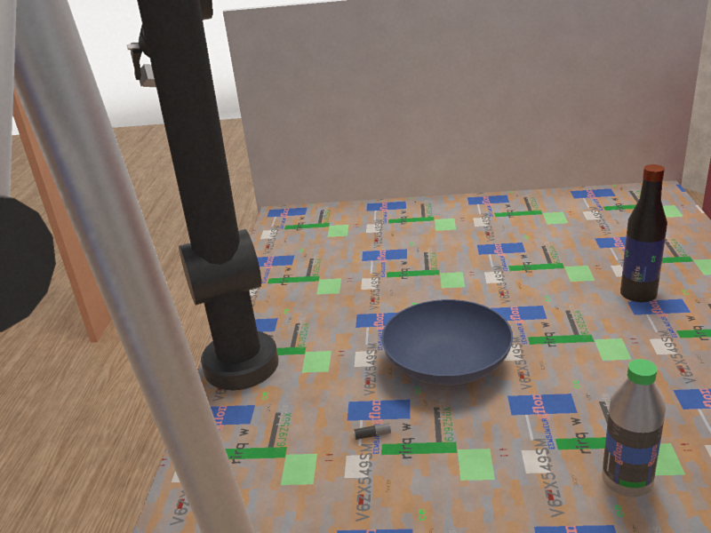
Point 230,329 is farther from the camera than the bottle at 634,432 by 26.3 cm.
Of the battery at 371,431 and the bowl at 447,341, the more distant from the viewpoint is the bowl.
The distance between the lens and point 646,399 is 78.1 cm.
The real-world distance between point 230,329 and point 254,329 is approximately 4.6 cm.
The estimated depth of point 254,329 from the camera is 109.0 cm.
